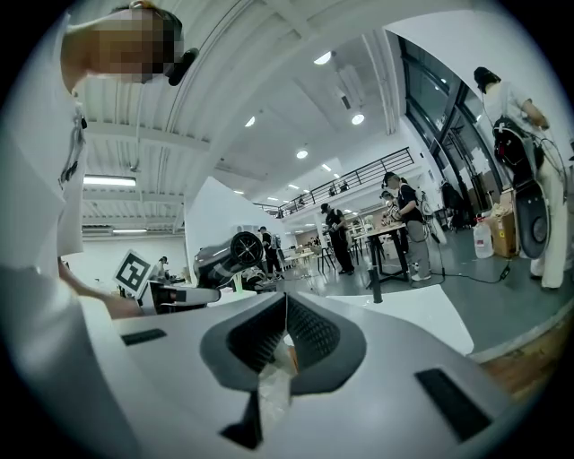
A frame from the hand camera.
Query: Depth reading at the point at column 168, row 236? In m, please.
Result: About 4.02 meters
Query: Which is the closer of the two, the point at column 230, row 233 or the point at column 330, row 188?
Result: The point at column 230, row 233
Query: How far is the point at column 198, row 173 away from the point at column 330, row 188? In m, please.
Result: About 6.59 meters
